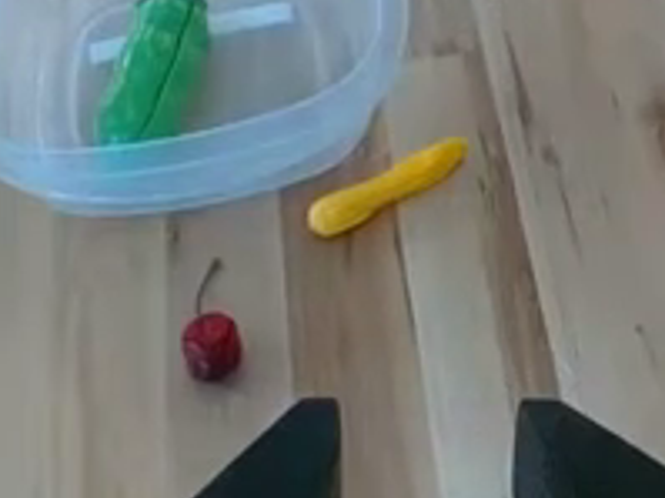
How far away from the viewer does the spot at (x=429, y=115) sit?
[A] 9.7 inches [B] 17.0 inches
[B] 17.0 inches
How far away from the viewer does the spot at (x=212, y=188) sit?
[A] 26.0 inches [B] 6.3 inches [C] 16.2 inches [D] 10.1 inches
[C] 16.2 inches
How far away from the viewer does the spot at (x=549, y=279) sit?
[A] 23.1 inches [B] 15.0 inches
[B] 15.0 inches
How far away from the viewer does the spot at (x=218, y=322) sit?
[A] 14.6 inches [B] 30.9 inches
[A] 14.6 inches
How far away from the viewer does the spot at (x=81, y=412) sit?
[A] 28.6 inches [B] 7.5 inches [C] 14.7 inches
[C] 14.7 inches
